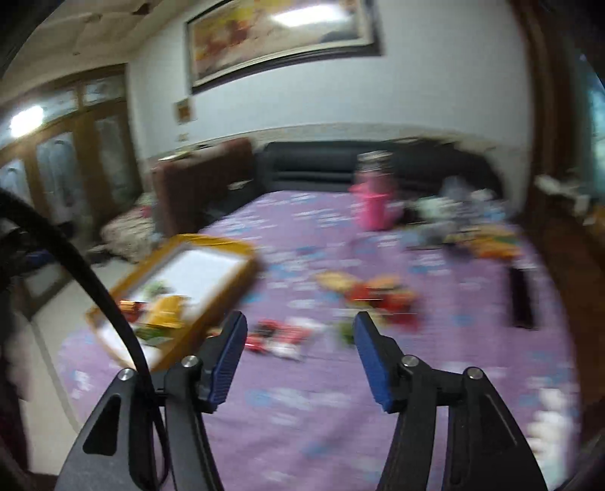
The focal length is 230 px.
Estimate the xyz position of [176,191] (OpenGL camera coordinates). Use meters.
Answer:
(-0.783, 0.407, -1.290)

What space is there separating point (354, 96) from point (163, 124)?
7.400 feet

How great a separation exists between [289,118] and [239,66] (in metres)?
0.731

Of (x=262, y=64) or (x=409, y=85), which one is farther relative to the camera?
(x=262, y=64)

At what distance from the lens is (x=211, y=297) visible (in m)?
0.330

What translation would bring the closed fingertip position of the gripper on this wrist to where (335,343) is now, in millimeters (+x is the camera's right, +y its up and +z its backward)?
(47, -84, -172)

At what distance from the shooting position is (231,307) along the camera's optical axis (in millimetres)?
375

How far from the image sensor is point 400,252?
454 mm

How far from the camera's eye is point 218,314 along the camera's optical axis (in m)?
0.344

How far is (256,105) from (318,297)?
192.6 centimetres

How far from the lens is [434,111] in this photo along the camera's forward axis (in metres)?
1.189

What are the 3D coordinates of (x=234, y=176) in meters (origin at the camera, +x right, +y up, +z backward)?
(-0.520, 0.622, -1.720)

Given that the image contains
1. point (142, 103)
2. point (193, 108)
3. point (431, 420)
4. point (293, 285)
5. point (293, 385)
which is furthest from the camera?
point (142, 103)

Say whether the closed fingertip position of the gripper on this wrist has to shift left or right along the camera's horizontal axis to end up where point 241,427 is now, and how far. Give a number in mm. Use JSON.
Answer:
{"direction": "left", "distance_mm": 67}

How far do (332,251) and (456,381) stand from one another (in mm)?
425

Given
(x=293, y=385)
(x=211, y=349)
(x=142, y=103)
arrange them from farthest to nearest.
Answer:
(x=142, y=103), (x=293, y=385), (x=211, y=349)

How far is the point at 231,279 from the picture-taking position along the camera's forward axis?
1.197 ft

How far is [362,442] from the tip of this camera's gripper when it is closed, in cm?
18.0

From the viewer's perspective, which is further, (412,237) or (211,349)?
(412,237)

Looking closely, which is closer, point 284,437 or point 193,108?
point 284,437

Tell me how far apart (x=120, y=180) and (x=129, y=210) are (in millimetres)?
513

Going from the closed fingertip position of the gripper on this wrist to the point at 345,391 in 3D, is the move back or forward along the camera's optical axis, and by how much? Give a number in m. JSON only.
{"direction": "forward", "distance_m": 0.109}

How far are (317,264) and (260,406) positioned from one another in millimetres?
281

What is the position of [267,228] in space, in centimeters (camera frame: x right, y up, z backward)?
(-8.6, 7.2, -61.3)

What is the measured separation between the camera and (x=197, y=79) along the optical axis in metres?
1.690

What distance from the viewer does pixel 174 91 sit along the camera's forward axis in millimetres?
1856

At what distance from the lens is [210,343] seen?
86 millimetres
